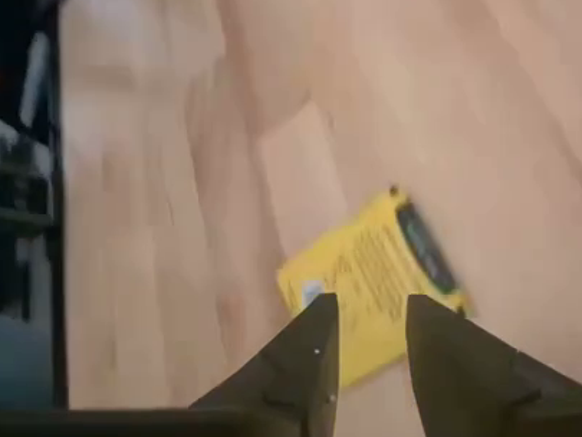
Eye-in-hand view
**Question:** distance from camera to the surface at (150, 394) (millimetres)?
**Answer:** It's roughly 270 millimetres from the lens.

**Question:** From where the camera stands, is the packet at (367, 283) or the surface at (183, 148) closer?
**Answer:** It looks like the packet at (367, 283) is nearer.

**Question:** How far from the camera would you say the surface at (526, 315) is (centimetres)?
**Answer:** It's roughly 15.6 centimetres from the lens.

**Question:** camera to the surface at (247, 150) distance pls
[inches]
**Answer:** 10.6 inches, roughly.

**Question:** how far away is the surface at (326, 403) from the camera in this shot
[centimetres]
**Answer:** Depth: 7.6 centimetres.

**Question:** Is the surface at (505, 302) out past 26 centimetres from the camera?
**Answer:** no

